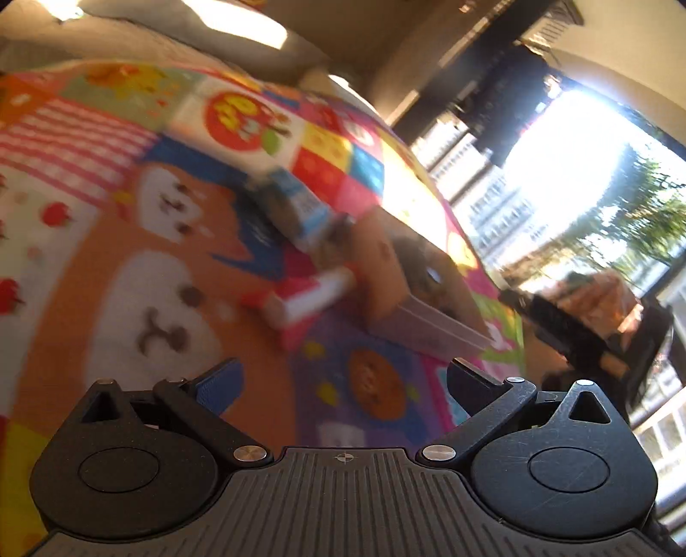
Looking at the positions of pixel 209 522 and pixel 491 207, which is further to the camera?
pixel 491 207

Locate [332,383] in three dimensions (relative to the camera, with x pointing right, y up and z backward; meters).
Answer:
(-0.010, -0.091, -0.279)

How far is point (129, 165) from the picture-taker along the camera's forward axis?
270mm

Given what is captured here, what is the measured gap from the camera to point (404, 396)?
331 millimetres

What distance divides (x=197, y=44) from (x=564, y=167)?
2.829 metres

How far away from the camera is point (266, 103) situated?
1.578 feet

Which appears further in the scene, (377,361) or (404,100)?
(404,100)

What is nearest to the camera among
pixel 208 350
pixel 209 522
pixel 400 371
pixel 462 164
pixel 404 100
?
pixel 209 522

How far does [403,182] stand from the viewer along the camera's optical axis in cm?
65.8

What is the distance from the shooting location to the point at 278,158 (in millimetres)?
460

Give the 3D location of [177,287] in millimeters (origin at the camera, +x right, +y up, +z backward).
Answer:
(-134, -4, -234)

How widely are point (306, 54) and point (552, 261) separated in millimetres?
1904

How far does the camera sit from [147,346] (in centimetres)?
18.5

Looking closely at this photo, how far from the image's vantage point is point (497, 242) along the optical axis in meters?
2.743

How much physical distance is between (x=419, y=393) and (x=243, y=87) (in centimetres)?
60.1

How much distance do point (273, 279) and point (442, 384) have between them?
0.256m

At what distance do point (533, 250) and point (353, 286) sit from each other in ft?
6.619

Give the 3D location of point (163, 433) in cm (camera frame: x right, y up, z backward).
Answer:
(-4.3, -3.6, -6.1)

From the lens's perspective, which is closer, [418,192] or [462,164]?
[418,192]

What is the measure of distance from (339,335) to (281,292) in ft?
0.317

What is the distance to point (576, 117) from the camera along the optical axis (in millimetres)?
2110

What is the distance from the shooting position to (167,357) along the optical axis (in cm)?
19.1

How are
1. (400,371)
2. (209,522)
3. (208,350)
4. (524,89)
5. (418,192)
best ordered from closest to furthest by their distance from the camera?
(209,522)
(208,350)
(400,371)
(418,192)
(524,89)
